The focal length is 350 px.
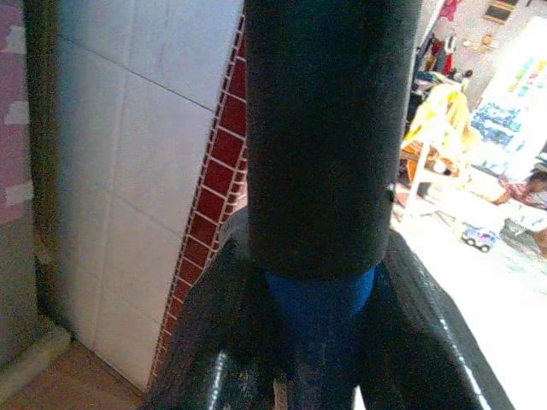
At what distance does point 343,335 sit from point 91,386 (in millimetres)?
965

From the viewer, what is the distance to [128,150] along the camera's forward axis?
57.7 cm

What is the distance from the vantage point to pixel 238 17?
41.7 cm

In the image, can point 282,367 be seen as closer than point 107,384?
Yes

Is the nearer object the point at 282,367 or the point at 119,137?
the point at 282,367

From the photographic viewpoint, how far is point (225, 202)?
51.3cm

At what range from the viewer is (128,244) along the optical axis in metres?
0.655

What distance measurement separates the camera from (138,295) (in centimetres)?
69.2

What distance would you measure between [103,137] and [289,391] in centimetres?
61.6

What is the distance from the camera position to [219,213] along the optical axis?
1.722 ft

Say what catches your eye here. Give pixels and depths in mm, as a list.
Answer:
- white tiled wall [129,161]: 584 mm

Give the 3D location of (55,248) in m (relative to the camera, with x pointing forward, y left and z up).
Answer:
(0.764, 0.483, -0.110)

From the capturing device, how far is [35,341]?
2.570 ft

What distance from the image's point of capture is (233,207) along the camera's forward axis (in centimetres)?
51.0

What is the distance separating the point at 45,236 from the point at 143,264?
0.264 m

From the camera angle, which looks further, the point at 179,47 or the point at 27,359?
the point at 27,359

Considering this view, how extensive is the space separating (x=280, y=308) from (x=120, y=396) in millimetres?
944

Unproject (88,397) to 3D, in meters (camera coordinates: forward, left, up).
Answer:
(0.795, 0.426, -0.455)
